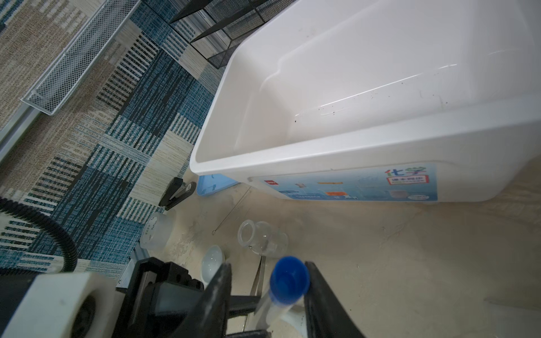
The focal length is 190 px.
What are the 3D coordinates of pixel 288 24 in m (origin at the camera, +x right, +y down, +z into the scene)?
(0.031, -0.195, 0.279)

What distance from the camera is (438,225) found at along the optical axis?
0.675 feet

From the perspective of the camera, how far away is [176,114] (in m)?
0.708

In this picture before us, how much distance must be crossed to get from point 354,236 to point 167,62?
75.3 cm

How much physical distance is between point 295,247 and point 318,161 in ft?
0.600

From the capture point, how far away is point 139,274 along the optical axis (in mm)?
155

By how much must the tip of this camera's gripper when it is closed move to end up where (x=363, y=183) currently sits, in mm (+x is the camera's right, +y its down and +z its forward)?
(97, -34, 98)

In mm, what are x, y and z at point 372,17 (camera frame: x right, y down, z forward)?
(133, -178, 242)

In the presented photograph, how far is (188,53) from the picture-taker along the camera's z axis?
2.309 ft

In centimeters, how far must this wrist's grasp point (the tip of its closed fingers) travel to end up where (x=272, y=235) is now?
19.4

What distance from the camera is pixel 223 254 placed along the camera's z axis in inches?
14.63

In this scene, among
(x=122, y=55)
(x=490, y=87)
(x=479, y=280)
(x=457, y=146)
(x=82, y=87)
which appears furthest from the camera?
(x=122, y=55)

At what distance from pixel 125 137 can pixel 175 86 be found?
237mm

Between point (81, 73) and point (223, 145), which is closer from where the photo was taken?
point (223, 145)

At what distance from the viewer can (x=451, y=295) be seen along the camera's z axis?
179 millimetres

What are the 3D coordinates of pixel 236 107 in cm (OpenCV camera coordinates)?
(-5.2, -9.2, 31.6)

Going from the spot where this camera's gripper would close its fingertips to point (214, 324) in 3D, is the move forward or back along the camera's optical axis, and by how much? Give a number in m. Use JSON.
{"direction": "back", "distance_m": 0.027}

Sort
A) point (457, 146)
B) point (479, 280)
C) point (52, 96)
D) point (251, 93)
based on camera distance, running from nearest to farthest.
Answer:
point (457, 146) → point (479, 280) → point (251, 93) → point (52, 96)

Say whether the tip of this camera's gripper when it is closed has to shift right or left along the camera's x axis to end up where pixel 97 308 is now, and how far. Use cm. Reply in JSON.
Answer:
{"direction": "left", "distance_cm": 8.9}

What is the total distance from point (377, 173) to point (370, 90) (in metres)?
0.219

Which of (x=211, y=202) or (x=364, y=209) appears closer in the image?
(x=364, y=209)

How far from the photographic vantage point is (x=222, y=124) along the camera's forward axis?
0.293 metres

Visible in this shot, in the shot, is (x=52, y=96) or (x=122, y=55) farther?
(x=122, y=55)

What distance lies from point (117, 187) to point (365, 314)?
2.413 ft

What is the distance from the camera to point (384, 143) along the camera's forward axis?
104 millimetres

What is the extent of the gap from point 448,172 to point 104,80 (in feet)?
2.592

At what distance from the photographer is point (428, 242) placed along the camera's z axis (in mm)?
205
